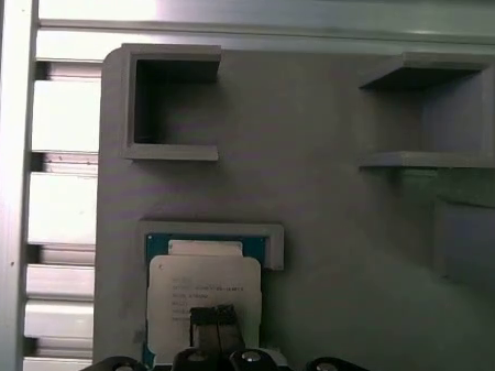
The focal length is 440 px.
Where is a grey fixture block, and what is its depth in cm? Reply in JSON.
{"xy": [446, 95], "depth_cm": 16.5}
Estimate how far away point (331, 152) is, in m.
0.182
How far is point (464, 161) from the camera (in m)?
0.143
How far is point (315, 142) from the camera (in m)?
0.182
